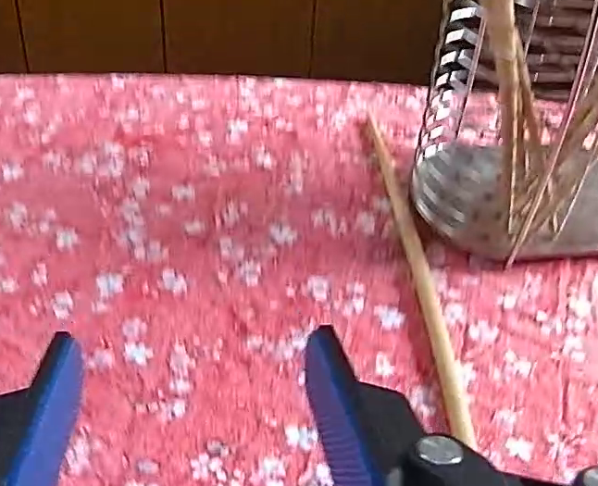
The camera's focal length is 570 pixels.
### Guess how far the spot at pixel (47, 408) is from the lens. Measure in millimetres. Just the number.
89

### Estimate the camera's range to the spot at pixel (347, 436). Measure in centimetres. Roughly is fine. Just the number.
9

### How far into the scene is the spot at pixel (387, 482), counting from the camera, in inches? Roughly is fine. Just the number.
3

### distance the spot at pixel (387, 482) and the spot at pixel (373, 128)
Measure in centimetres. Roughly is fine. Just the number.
26

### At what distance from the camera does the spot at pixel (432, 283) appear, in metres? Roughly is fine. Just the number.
0.23

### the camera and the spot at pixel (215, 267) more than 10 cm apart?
Yep

